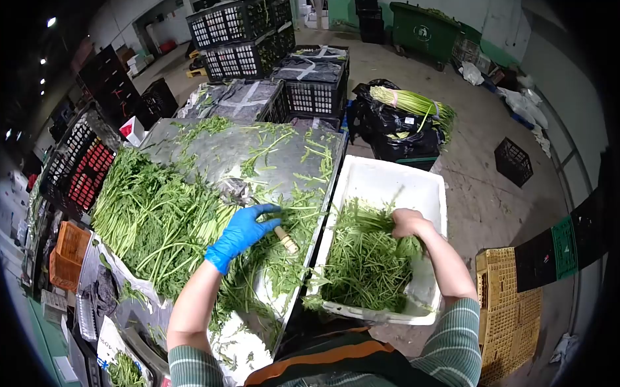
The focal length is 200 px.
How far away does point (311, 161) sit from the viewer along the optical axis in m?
0.679

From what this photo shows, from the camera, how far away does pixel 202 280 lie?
0.880 feet

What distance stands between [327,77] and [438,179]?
2.892ft

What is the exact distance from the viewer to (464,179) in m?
1.515

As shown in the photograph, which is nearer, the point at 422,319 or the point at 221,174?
the point at 422,319

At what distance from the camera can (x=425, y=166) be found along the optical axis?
1.316 metres

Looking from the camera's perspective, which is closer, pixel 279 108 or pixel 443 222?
pixel 443 222

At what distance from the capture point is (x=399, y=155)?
1.194m

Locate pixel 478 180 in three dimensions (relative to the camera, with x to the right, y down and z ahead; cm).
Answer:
(171.8, -14.6, 151.7)

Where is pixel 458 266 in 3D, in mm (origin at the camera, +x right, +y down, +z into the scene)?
(272, 130, 277)

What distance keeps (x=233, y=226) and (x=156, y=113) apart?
2.962 metres

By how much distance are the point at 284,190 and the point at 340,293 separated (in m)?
0.484

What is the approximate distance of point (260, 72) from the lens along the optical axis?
3.785 feet

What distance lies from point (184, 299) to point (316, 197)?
452 mm

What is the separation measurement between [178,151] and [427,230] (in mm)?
972

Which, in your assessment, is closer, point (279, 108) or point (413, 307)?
point (413, 307)

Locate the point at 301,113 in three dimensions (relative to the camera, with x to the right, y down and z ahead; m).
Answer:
(-0.054, -0.554, 1.328)

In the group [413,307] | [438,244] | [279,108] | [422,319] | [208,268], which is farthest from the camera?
[279,108]

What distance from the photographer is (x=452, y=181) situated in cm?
153.5

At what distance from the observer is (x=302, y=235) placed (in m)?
0.546

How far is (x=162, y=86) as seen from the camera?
192.2 centimetres

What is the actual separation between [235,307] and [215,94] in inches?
48.98

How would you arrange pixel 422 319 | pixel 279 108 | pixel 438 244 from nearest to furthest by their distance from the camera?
pixel 438 244
pixel 422 319
pixel 279 108
